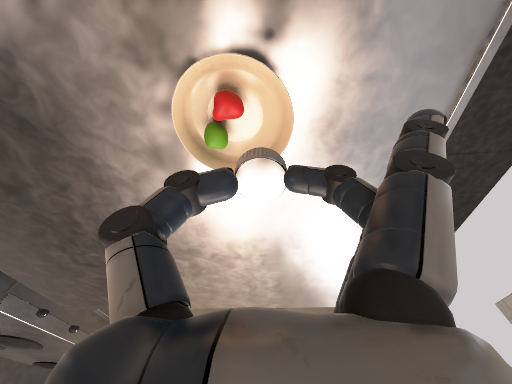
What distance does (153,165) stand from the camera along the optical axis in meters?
0.496

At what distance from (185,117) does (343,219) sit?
498 millimetres

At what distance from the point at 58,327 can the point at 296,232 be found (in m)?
1.613

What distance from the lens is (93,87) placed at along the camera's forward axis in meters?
0.386

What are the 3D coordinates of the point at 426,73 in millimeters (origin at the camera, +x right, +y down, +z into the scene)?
(298, -207, 360)

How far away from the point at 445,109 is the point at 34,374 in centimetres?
328.6

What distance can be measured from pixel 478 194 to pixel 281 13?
7.223 ft

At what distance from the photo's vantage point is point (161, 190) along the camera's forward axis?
0.344 ft

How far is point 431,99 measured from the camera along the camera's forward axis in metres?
0.387

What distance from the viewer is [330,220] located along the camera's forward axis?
23.98 inches

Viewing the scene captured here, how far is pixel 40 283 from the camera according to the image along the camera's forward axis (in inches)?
36.06

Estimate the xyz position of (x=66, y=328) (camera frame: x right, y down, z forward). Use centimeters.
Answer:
(-119.3, 86.0, 129.6)

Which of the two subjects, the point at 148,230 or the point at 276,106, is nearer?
the point at 148,230

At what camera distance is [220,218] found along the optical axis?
61.4cm

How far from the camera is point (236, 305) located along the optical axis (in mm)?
1027

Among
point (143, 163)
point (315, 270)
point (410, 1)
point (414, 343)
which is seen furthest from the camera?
point (315, 270)

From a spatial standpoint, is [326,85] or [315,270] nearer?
[326,85]

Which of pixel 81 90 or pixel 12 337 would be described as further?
pixel 12 337

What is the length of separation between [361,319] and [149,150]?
52.0 cm

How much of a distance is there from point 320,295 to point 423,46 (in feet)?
3.039

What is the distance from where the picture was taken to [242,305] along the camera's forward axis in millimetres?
1025

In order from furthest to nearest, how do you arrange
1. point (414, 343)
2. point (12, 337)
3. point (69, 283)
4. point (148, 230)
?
point (12, 337), point (69, 283), point (148, 230), point (414, 343)

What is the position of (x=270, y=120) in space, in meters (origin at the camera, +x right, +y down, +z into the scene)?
(0.029, -0.142, 0.408)
